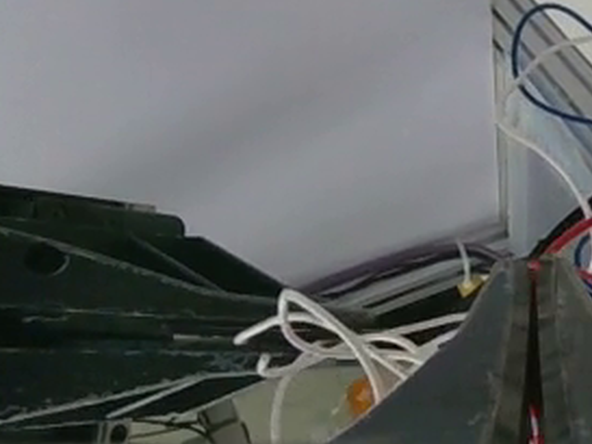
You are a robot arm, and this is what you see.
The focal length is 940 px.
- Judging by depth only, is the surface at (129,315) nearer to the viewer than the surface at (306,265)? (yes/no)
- yes
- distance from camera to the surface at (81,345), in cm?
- 25.0 centimeters
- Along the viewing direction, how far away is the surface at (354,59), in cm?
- 70.4 centimeters
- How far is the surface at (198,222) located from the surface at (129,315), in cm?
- 51.8 centimeters
